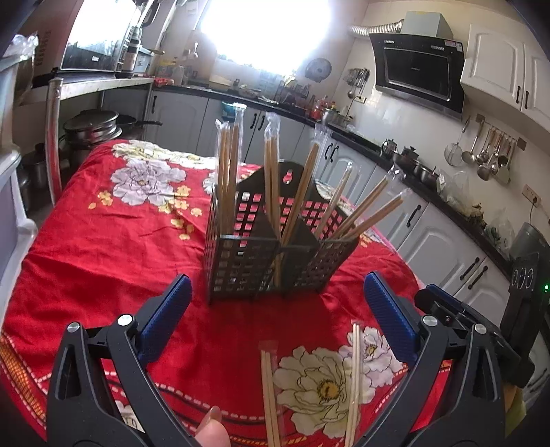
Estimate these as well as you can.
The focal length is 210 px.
1. depth from camera for the spot at (222, 388)
A rough figure will do. Write numbers in words.
one hundred fifty-two millimetres
2. At what distance from the camera does the spot at (205, 145) appear? A rough figure will do. Write numbers in words.
one thousand four hundred sixty-nine millimetres
3. distance from camera to the spot at (310, 328)? A rough figure will do. Write numbers in words.
two hundred forty-six millimetres
4. From the camera, how far is the spot at (381, 311)? A rough figure will do. Write numbers in words.
eighty-five millimetres
5. Need depth of the spot at (230, 188) from the camera. A rough figure will do. Write numbers in words.
two hundred twenty-six millimetres
